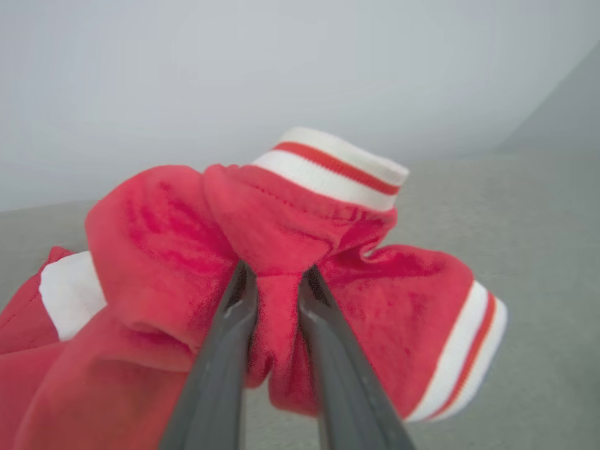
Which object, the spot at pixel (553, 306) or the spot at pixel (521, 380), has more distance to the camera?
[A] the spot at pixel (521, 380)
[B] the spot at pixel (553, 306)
B
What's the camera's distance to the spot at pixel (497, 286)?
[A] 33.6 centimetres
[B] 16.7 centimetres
A
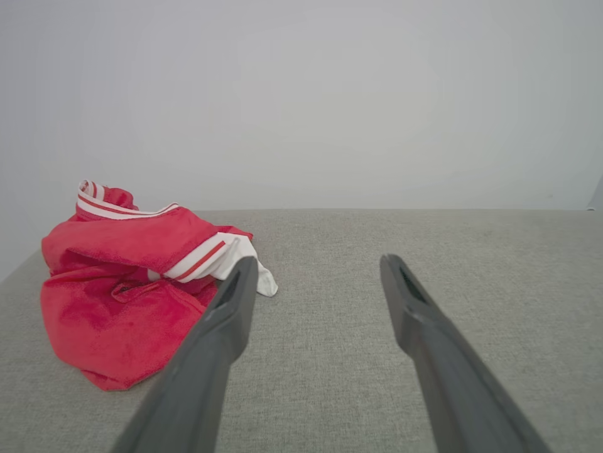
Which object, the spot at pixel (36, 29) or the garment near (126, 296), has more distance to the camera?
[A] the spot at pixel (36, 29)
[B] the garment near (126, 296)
A
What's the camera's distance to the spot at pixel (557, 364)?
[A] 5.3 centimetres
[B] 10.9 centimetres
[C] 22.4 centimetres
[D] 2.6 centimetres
C
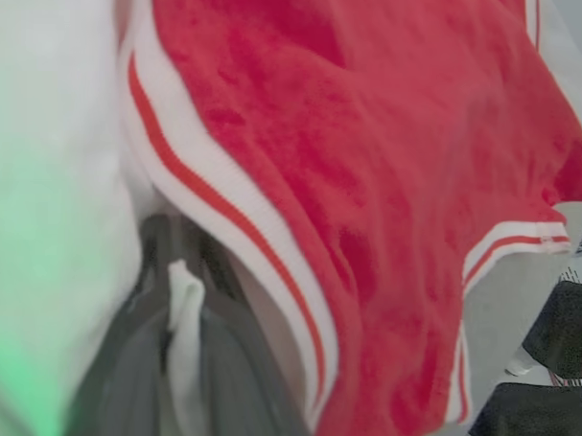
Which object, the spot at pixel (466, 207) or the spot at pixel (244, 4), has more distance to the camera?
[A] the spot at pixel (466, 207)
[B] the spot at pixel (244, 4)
A
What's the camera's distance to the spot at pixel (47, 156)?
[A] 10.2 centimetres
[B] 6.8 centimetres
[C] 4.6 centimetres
B
